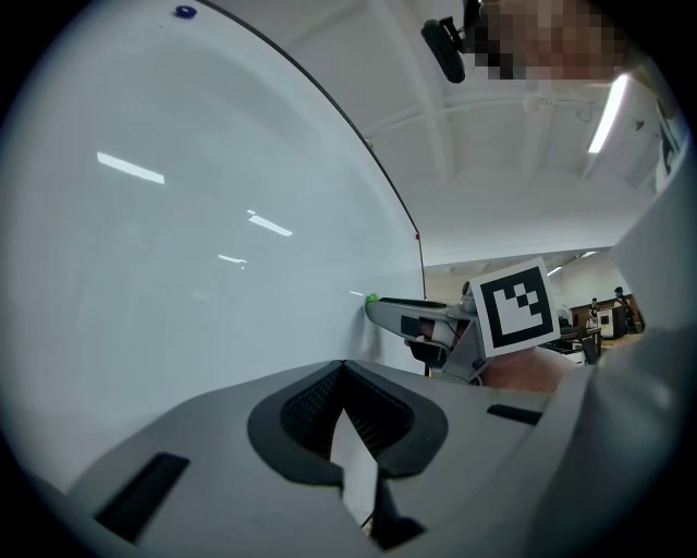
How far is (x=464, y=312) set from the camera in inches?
5.33

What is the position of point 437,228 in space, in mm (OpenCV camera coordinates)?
(1530, -916, 2604)

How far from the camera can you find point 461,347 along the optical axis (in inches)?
4.98

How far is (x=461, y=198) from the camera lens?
7.642 ft

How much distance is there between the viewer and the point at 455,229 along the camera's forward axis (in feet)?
8.06

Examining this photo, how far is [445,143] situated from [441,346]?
2783 millimetres

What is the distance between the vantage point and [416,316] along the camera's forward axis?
6.50 inches

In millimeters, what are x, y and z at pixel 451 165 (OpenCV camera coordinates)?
(1567, -1785, 1984)

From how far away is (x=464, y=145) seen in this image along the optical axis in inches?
64.24

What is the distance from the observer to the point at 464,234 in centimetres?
240.4

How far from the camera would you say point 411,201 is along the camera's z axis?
109.69 inches

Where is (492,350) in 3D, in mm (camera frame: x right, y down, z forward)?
(111, 54, 98)

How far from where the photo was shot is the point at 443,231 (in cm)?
255.8
